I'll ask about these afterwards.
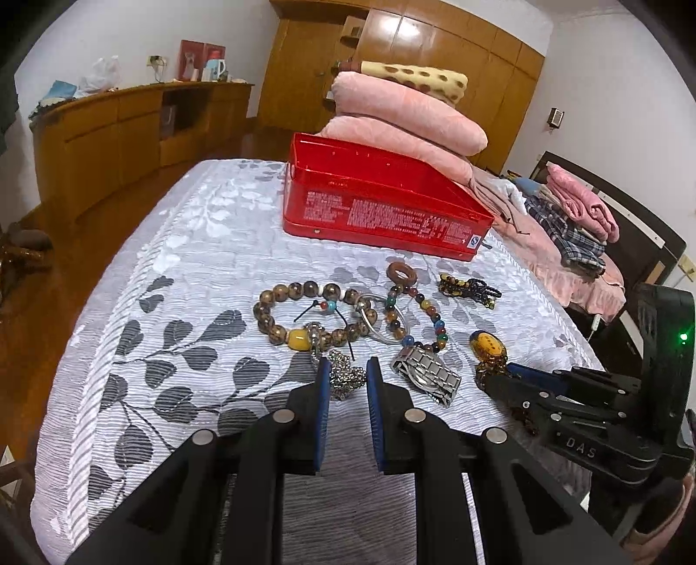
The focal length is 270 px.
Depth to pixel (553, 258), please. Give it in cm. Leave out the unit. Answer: 87.4
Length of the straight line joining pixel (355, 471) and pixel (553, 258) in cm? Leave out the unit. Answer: 117.3
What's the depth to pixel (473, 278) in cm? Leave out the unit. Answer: 29.3
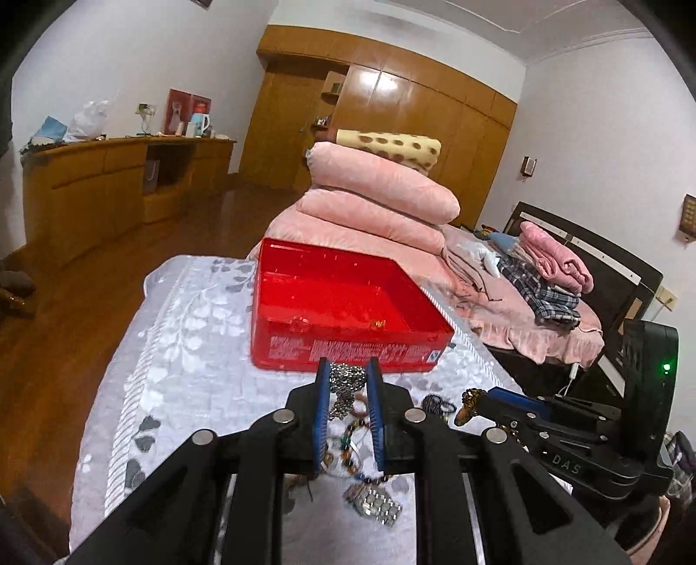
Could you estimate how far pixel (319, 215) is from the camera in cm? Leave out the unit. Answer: 101.2
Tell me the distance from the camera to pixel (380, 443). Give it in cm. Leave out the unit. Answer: 7.0
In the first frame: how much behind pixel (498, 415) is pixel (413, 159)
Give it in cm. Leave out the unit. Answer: 27.2
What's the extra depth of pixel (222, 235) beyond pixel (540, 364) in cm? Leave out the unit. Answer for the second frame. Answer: 66.2
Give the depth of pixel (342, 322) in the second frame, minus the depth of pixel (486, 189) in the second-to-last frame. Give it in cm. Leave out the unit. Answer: -54.1
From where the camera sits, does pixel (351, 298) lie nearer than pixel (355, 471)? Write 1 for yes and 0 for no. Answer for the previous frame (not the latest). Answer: 0
